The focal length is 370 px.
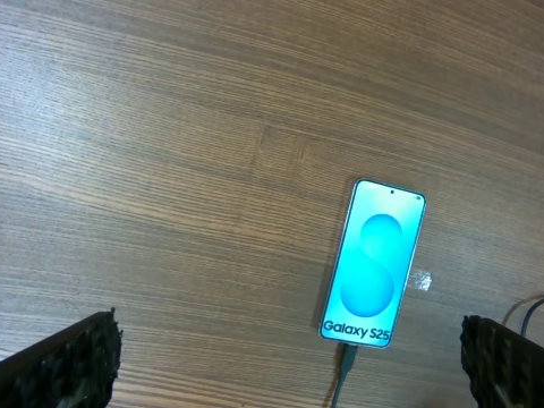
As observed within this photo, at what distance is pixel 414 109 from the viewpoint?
1.076 ft

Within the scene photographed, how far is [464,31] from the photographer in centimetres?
33.0

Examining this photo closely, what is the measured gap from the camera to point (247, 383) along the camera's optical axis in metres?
0.323

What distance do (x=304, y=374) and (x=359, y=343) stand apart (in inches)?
2.25

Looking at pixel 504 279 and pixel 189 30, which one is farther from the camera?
pixel 504 279

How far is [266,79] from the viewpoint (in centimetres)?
30.9

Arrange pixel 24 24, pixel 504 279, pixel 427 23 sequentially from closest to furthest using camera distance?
pixel 24 24
pixel 427 23
pixel 504 279

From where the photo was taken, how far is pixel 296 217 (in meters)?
0.320

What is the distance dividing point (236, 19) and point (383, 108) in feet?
0.480

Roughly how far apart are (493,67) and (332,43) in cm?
16.1

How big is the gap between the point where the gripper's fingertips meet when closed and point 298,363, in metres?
0.258

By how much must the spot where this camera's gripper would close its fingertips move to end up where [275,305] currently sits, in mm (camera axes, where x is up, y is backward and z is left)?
(-55, -227, 2)

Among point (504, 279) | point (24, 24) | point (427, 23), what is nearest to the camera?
point (24, 24)

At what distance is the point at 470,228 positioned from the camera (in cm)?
34.3

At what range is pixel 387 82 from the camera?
12.72 inches

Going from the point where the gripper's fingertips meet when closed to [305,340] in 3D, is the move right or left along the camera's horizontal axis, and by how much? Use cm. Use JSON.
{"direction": "right", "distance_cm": 2.5}

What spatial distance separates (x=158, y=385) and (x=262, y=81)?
27.0cm

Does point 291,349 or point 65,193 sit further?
point 291,349

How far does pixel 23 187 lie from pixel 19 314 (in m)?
0.098

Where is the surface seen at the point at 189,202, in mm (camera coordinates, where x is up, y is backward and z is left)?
(1, -307, 67)

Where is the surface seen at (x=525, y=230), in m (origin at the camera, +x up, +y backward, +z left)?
(-0.027, -0.352, -0.256)

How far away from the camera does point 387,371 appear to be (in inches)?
13.39

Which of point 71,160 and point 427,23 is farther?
point 427,23

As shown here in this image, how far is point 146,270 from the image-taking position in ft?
1.004

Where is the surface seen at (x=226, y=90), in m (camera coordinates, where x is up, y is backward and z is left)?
(0.094, -0.306, 0.037)

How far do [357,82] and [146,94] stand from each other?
177 millimetres

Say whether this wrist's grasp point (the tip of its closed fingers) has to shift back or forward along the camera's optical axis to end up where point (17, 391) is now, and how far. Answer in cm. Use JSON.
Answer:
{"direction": "back", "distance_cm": 3.0}
